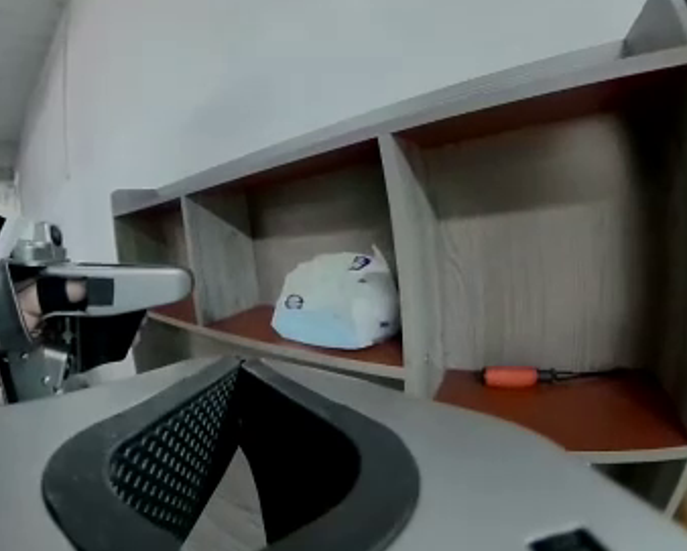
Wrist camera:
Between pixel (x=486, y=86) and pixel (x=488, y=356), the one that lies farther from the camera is pixel (x=488, y=356).
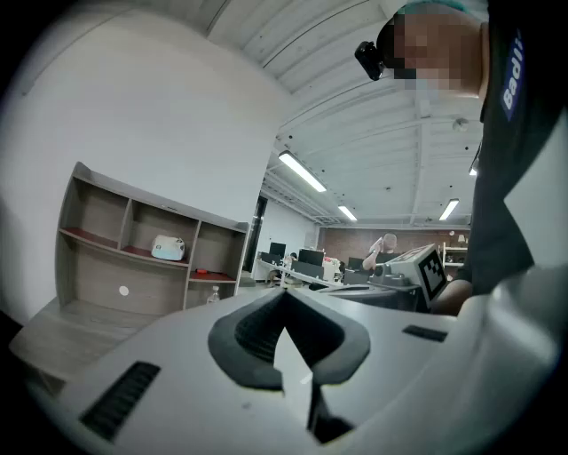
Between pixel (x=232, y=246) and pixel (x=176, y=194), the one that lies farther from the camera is pixel (x=232, y=246).
